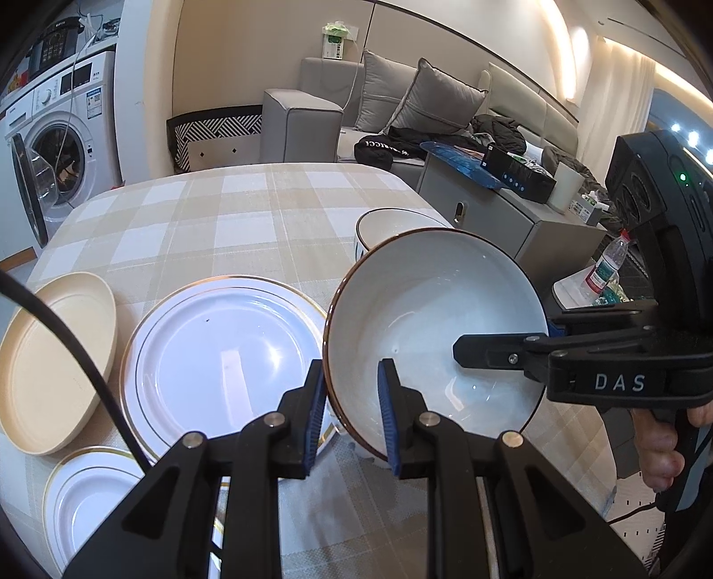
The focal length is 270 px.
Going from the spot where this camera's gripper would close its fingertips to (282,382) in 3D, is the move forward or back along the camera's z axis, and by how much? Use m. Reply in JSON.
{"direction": "forward", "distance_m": 0.059}

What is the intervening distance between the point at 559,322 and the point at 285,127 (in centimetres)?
84.0

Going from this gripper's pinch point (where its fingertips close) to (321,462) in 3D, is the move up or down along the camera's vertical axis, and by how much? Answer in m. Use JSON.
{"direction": "down", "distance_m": 0.075}

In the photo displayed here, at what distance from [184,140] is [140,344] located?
4.825ft

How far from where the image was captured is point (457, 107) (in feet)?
3.409

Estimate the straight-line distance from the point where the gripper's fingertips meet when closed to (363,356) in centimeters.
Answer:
0.8

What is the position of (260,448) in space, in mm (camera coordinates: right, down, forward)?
(-25, 40, 62)

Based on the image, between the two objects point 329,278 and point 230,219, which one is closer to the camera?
point 329,278

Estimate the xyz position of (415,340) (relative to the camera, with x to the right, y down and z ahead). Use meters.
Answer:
(0.035, 0.026, 0.152)

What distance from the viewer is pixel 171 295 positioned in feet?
0.702

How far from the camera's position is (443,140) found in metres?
1.098

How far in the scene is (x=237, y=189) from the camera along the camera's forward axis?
15.27 inches

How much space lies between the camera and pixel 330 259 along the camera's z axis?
0.994ft

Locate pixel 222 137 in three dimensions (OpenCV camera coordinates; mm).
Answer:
(-723, -867, 1190)

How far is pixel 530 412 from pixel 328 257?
0.822 feet

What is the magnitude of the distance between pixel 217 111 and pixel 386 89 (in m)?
0.879

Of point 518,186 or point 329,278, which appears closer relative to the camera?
point 329,278

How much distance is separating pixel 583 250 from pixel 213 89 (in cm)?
181.8

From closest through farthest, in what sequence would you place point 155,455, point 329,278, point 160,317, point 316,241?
1. point 155,455
2. point 160,317
3. point 329,278
4. point 316,241

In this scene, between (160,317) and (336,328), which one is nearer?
(336,328)

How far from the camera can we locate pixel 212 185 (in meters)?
0.390

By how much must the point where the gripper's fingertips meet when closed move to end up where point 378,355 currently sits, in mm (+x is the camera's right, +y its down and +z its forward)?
(13, -4, 11)

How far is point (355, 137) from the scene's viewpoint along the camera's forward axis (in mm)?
1059

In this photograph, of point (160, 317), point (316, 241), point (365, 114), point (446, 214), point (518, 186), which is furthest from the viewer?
point (365, 114)

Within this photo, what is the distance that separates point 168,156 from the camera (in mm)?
1023

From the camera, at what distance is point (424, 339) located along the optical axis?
153mm

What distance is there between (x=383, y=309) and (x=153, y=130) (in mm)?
1242
